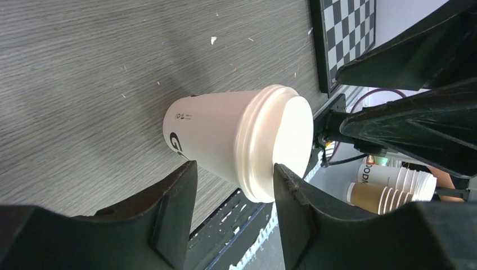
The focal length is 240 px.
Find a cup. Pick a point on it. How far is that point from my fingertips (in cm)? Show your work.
Where the fingertips would meet: at (234, 165), depth: about 14.9 cm
Cup: at (241, 131), depth: about 15.4 cm
Forward = object depth - fingertip depth = 15.4 - 14.9 = 0.5 cm
Right of the fingertips: about 0.4 cm
Down from the fingertips: about -2.1 cm
Total distance = sqrt(forward^2 + right^2 + down^2) = sqrt(0.5^2 + 0.4^2 + (-2.1)^2) = 2.2 cm
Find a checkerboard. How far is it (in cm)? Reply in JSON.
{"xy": [346, 16], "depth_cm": 47.6}
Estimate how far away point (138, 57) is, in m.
0.21
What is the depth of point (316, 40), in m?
0.43
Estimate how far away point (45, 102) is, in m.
0.17
